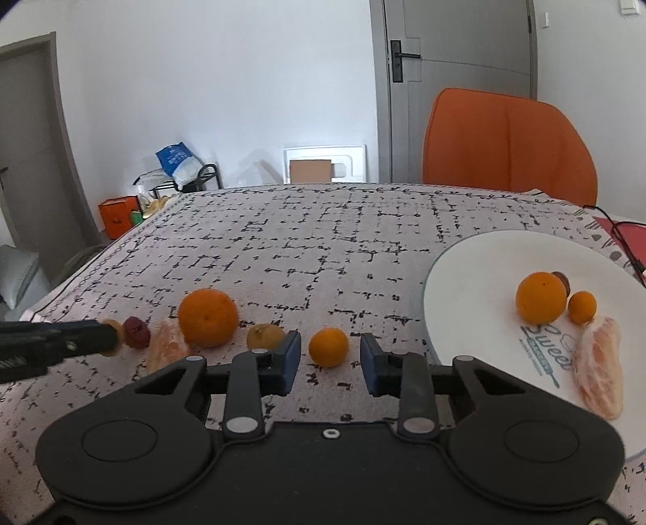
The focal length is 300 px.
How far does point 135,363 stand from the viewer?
186mm

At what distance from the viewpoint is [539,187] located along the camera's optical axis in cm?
58.9

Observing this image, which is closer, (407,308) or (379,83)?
(407,308)

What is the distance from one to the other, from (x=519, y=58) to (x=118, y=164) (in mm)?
2848

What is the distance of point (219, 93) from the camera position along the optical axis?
4.961ft

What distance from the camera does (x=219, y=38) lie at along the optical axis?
4.256 feet

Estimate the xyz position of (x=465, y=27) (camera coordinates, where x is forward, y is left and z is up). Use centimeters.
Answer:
(105.8, -68.3, 122.1)

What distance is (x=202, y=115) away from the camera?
63.17 inches

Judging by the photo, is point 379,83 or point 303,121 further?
point 303,121

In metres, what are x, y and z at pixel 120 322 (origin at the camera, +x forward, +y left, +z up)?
(0.219, 0.190, -0.051)

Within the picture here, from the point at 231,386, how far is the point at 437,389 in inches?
2.37

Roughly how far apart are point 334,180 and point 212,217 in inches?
53.69

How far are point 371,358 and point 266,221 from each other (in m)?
0.288

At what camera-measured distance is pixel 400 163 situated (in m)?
1.574

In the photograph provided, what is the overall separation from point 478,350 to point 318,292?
0.418ft

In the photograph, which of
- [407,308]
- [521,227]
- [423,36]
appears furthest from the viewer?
[423,36]

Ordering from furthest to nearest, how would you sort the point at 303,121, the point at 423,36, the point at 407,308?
the point at 303,121 → the point at 423,36 → the point at 407,308

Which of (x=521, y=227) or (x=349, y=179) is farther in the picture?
(x=349, y=179)

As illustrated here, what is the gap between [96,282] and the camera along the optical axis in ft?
0.911

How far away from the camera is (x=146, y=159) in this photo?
1836 mm

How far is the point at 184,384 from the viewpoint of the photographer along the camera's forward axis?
7.0 cm

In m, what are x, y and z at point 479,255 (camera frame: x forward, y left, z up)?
(0.215, -0.115, 0.009)

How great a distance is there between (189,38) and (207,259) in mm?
1875
